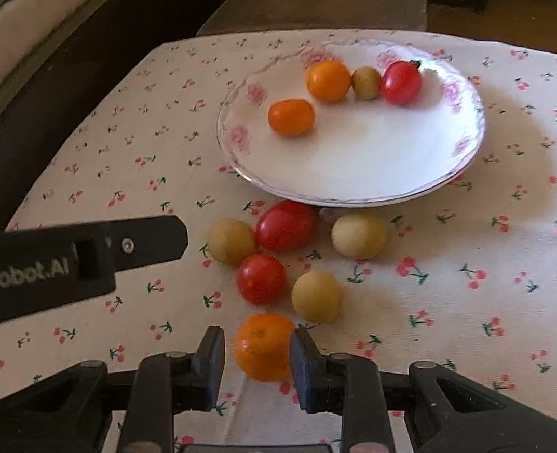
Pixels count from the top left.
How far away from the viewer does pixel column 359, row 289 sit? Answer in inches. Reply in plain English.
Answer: In this image, the depth of pixel column 359, row 289 is roughly 8.3 in.
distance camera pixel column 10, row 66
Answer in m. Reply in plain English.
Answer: Pixel column 10, row 66 is at a depth of 0.311 m.
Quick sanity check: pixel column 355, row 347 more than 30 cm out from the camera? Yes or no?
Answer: no
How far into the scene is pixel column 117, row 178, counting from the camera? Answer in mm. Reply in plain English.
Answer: Relative to the camera, pixel column 117, row 178 sits at a depth of 303 mm.
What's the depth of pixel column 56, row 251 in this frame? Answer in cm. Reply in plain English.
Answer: From where the picture was taken, pixel column 56, row 251 is about 7.8 cm away.
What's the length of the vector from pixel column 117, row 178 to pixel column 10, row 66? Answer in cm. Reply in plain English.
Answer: The 3D distance between pixel column 117, row 178 and pixel column 10, row 66 comes to 19.7 cm.
